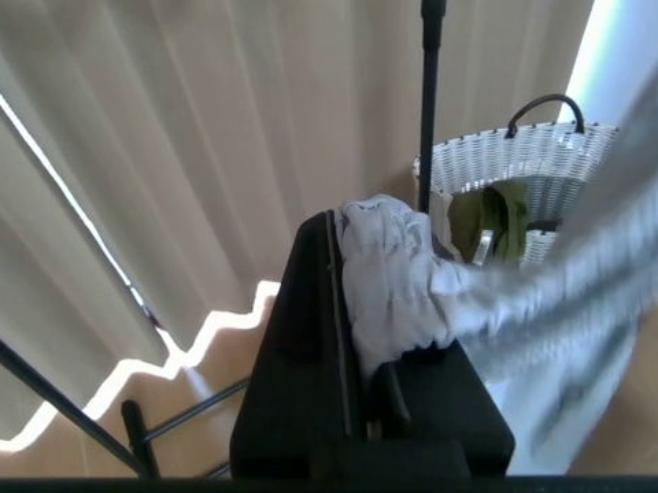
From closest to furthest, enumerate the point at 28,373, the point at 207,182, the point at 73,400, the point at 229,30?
1. the point at 28,373
2. the point at 229,30
3. the point at 207,182
4. the point at 73,400

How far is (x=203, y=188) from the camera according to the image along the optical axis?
0.903 meters

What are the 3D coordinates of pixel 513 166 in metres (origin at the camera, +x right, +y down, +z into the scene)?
(0.402, -0.177, 1.005)

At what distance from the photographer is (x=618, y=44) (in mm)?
1209

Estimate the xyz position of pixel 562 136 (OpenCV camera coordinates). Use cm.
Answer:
(48.1, -22.9, 94.8)

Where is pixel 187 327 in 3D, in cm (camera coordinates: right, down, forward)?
(-37.2, 21.1, 114.4)

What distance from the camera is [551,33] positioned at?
1183 mm

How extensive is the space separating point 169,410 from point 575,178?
109.6 cm

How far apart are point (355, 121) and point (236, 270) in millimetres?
454

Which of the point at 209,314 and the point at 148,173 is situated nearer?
the point at 148,173

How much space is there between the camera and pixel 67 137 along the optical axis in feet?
2.342

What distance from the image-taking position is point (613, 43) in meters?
1.216

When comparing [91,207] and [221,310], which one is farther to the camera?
[221,310]

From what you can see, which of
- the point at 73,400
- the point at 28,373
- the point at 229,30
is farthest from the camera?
the point at 73,400

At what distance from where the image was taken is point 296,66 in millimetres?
853

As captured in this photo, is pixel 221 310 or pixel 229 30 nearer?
pixel 229 30

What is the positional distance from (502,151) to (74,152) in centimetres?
83.6

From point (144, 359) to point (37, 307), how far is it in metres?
0.319

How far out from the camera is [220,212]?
3.172ft

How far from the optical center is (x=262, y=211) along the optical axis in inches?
40.24

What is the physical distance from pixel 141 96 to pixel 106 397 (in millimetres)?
797

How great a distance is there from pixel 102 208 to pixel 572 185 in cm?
99.4

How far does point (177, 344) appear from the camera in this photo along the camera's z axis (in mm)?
1147
